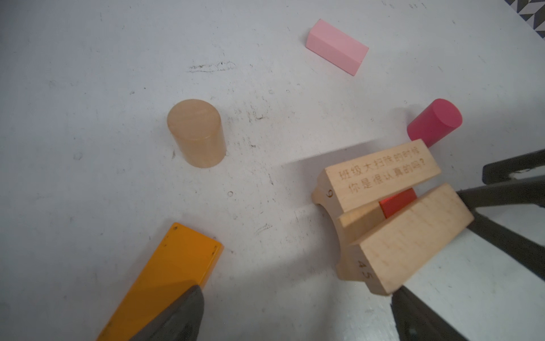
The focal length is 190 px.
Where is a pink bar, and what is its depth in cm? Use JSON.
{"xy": [335, 46], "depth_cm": 19.7}
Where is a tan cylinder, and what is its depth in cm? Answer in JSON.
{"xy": [194, 120], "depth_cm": 11.1}
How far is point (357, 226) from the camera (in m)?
0.109
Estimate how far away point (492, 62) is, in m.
0.287
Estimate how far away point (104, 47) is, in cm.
15.2
